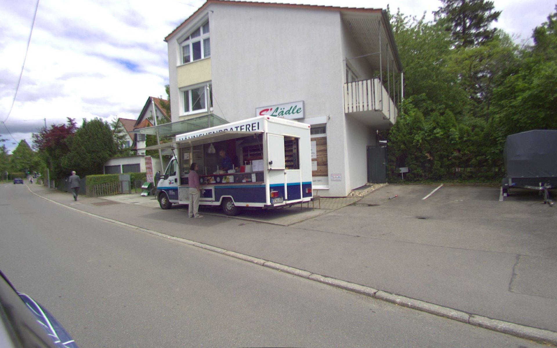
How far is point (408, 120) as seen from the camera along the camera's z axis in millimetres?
17255

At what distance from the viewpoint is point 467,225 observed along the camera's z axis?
6486 millimetres

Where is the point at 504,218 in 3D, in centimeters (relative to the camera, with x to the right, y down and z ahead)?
(553, 107, 696)

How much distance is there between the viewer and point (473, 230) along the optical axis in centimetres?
574

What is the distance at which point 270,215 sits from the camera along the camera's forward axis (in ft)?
28.5

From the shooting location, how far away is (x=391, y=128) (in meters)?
18.2

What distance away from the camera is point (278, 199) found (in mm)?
8099

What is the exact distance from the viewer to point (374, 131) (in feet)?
61.4

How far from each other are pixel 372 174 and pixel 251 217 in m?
10.0

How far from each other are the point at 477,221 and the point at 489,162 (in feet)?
25.8

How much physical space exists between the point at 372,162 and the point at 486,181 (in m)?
5.22

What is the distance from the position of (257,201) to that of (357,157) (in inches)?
315

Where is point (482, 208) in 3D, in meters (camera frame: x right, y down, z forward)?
(5.98, 0.98, 8.31)

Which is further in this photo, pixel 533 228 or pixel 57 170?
pixel 57 170

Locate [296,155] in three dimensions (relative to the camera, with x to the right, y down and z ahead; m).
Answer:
(0.68, -0.54, 9.06)

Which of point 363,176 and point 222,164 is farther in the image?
point 363,176

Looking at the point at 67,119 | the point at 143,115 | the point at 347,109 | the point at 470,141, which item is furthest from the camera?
the point at 143,115

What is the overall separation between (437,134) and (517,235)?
9.59 m

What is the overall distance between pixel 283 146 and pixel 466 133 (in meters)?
9.99

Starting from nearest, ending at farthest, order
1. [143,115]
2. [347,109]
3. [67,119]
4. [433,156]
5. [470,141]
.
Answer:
[347,109] < [470,141] < [433,156] < [67,119] < [143,115]

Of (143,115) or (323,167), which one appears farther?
(143,115)

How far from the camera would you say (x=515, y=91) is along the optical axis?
490 inches

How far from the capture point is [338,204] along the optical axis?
10.8 metres
